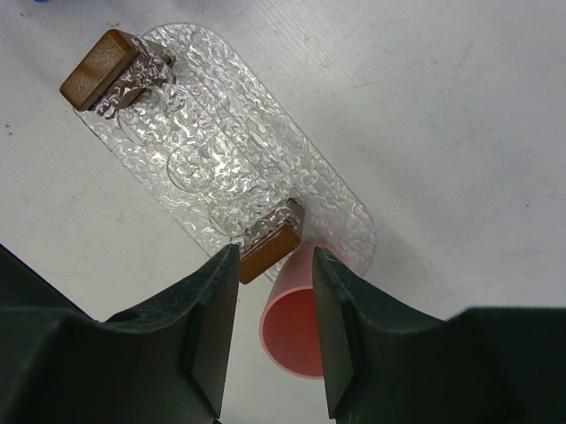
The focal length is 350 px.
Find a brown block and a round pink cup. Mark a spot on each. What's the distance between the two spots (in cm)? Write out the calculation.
Brown block: at (110, 55), depth ≈ 22.2 cm
Round pink cup: at (287, 324), depth ≈ 27.8 cm
Gap across the image ≈ 22.4 cm
Depth gap = 27.8 − 22.2 = 5.6 cm
Straight-line distance = √(gap across the image² + depth gap²) = √(22.4² + 5.6²) = 23.1 cm
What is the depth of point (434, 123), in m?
0.293
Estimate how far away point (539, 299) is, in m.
0.334
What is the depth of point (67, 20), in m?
0.296
